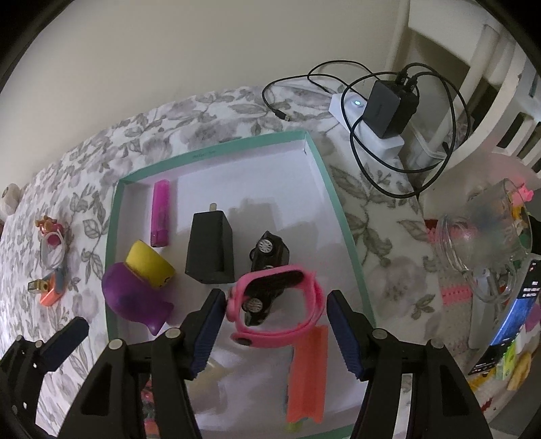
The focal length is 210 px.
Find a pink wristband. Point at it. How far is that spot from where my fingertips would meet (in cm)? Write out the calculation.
Where the fingertips would meet: pixel (275, 295), depth ≈ 12.9 cm
Pink wristband: pixel (245, 336), depth ≈ 10.4 cm
Ahead = object depth - fingertip depth = 10.4 - 12.9 = -2.5 cm
Right of the fingertips ≈ -1.7 cm
Down from the fingertips ≈ 1.7 cm
Total distance = sqrt(ahead^2 + right^2 + down^2) = sqrt((-2.5)^2 + (-1.7)^2 + 1.7^2) = 3.5 cm
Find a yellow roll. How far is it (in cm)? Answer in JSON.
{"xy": [143, 261], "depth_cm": 13.9}
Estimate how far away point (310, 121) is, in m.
0.25
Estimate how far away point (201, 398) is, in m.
0.14
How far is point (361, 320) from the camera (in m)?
0.08
